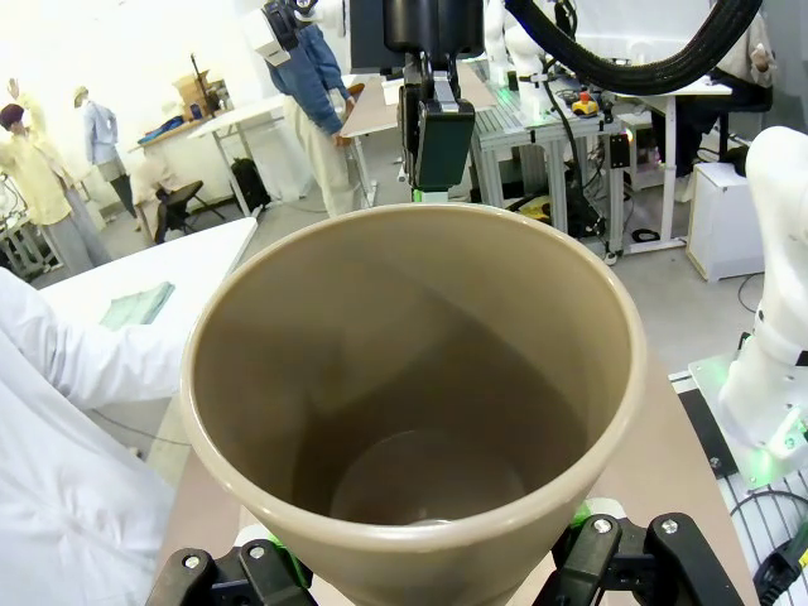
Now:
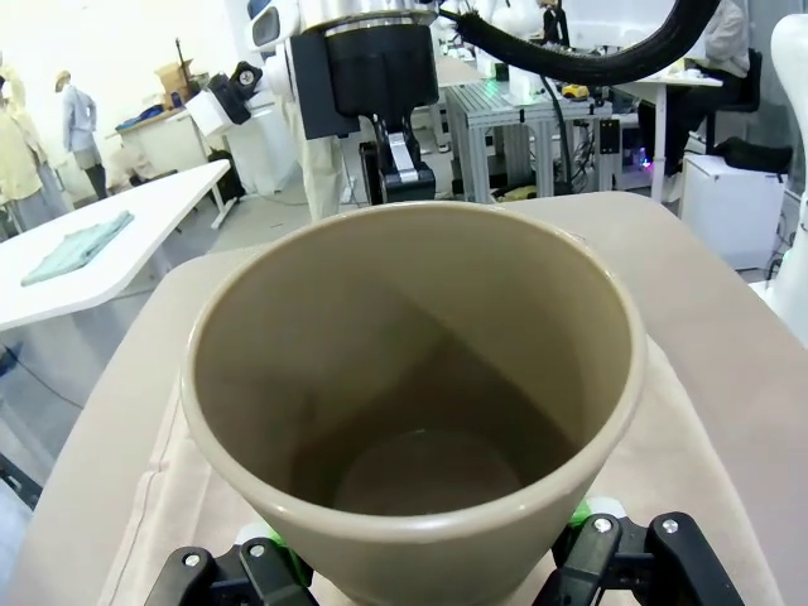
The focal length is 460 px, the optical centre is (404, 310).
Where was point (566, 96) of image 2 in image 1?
[576, 113]
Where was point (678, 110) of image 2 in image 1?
[688, 115]
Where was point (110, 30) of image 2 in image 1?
[124, 45]
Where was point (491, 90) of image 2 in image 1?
[504, 102]
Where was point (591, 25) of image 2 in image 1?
[599, 38]
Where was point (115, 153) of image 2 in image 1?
[139, 167]
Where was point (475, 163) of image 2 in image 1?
[489, 180]
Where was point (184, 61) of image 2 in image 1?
[201, 73]
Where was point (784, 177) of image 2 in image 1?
hidden
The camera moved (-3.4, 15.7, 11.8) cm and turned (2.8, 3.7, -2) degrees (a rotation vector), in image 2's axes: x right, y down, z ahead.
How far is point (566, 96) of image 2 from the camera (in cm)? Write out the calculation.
Same point in image 1: (576, 113)
Lens distortion: too large to triangulate
Depth by eye: about 160.9 cm
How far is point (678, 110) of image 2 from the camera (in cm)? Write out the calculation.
Same point in image 1: (688, 115)
Lens distortion: too large to triangulate
Depth by eye: about 174.8 cm
